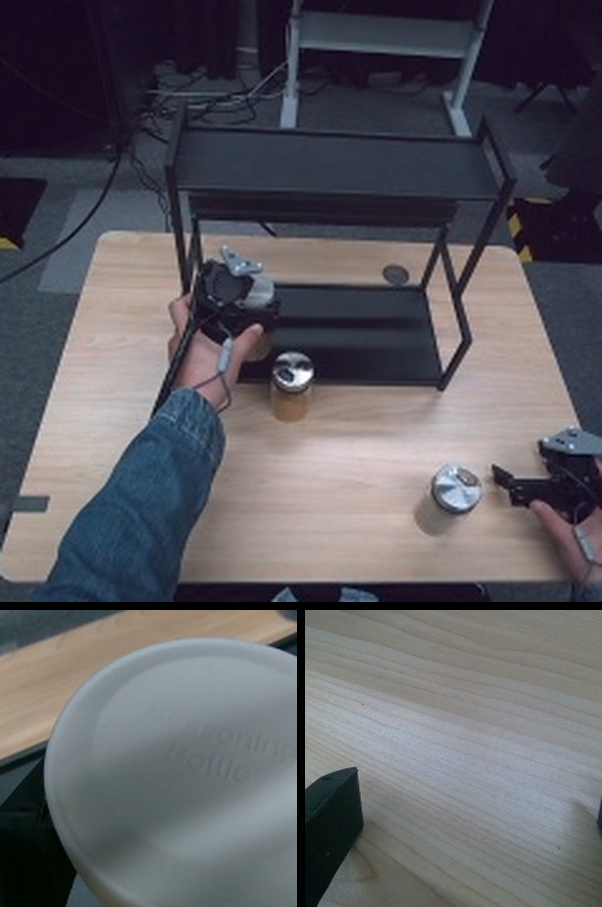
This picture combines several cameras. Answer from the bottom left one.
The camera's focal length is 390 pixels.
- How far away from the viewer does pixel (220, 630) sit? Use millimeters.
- It's about 382 mm away.
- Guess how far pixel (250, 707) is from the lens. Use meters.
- Maybe 0.080 m.
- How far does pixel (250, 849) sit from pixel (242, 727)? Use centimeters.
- ~2.6 cm
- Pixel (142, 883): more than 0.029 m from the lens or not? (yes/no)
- yes
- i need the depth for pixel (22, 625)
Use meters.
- About 1.582 m.
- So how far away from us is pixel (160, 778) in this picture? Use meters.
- The camera is 0.072 m from pixel (160, 778).
